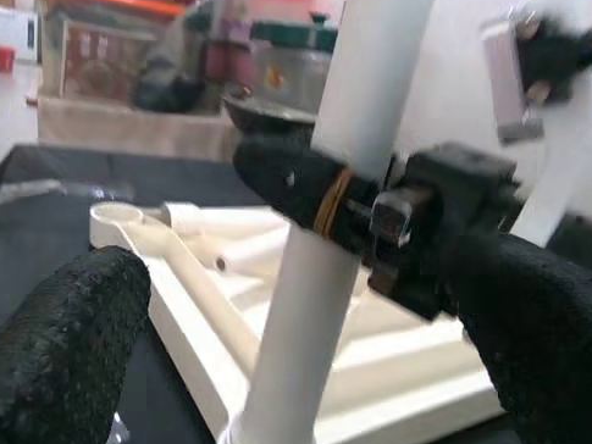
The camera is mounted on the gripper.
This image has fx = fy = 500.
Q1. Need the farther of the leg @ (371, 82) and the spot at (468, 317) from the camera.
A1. the leg @ (371, 82)

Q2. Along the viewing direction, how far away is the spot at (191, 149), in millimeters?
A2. 1070 mm

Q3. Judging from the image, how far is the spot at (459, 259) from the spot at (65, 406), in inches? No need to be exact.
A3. 3 in

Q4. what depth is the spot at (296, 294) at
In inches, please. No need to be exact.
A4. 8 in

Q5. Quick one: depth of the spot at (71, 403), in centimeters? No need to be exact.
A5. 6 cm

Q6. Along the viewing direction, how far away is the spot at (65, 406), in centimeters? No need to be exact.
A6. 6 cm

